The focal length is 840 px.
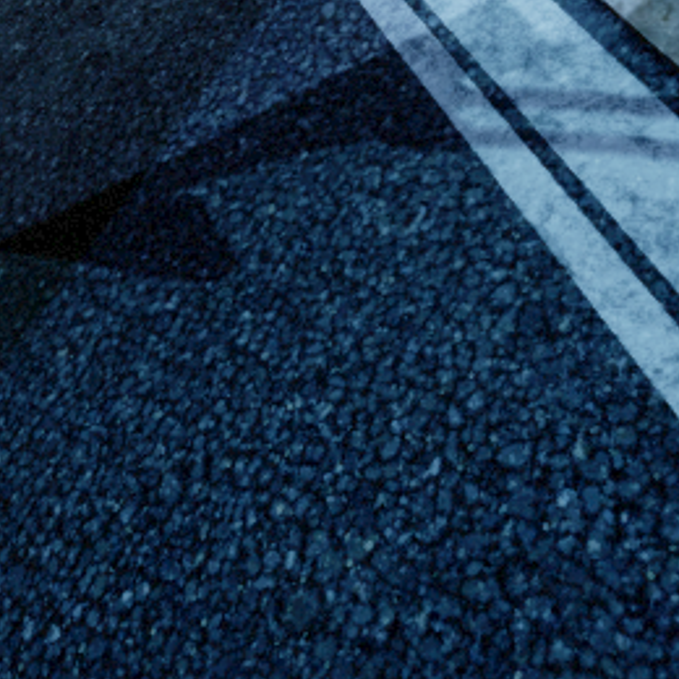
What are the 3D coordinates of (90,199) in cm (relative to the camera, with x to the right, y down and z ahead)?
(-122, -74, 460)

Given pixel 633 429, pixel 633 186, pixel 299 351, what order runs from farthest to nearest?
pixel 299 351, pixel 633 186, pixel 633 429

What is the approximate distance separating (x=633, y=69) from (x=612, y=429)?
5.01ft

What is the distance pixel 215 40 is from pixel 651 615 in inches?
147

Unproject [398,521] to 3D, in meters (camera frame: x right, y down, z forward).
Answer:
(0.22, 0.58, 2.86)

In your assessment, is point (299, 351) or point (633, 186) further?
point (299, 351)

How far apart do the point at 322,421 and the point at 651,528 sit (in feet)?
4.21

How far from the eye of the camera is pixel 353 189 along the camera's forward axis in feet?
11.9

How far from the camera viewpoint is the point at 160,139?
4530mm

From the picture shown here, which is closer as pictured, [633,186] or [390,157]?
[633,186]

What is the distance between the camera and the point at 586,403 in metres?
2.65

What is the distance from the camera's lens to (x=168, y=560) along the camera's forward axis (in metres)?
3.31

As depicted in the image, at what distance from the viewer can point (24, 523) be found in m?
3.79

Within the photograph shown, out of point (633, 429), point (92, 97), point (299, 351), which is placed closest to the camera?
point (633, 429)

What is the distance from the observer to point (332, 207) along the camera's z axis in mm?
3654

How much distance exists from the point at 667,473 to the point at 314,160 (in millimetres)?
2173

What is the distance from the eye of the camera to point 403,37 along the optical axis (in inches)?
154

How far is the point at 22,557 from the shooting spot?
12.2ft

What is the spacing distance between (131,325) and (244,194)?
750 mm

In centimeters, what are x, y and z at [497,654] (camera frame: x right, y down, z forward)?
(48, 90, 250)

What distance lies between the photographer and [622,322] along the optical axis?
2.68m

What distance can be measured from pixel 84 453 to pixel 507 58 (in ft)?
7.89
